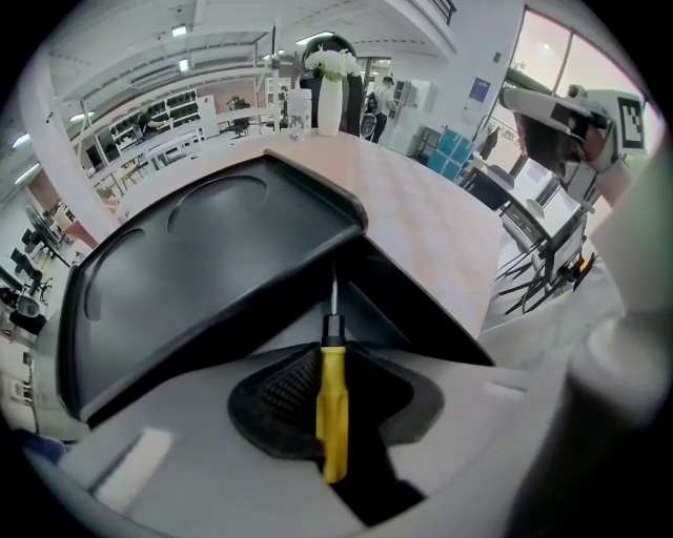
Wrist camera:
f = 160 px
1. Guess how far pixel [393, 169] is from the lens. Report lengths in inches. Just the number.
12.5
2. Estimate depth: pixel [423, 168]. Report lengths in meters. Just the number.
0.358
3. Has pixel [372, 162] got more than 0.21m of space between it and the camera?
yes
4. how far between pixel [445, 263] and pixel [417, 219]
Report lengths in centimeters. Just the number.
8.2
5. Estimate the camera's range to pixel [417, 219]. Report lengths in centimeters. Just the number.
21.9
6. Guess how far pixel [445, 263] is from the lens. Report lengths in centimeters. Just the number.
17.5
